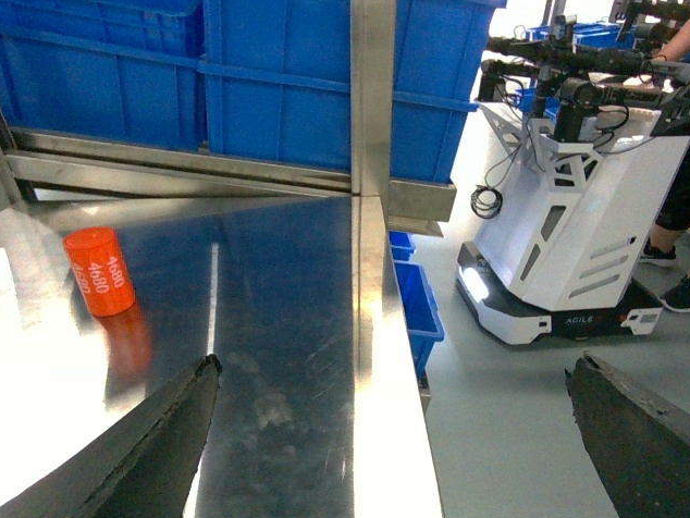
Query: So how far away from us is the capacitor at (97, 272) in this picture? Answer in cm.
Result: Approx. 43.0 centimetres
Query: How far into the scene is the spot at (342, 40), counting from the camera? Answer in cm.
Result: Approx. 70.1 centimetres
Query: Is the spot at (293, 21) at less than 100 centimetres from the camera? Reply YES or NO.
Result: YES
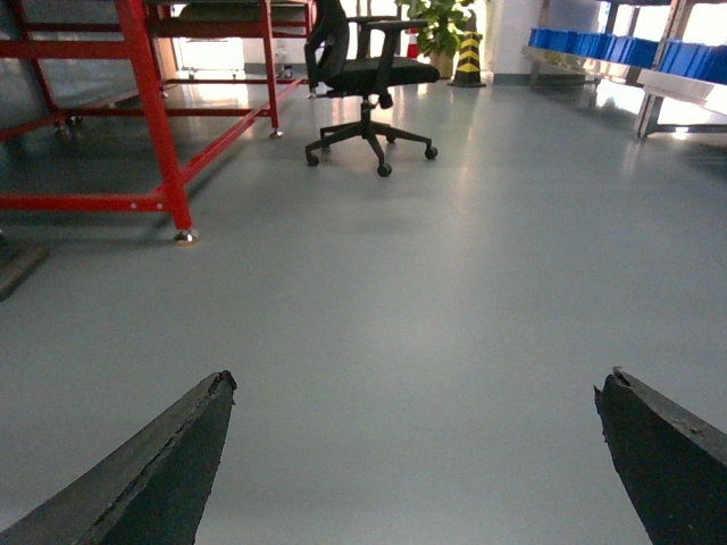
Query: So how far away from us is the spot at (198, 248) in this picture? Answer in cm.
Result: Approx. 142.4 centimetres
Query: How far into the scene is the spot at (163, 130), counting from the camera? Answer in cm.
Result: Approx. 127.7 centimetres
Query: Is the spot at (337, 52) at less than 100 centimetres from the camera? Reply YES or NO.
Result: NO
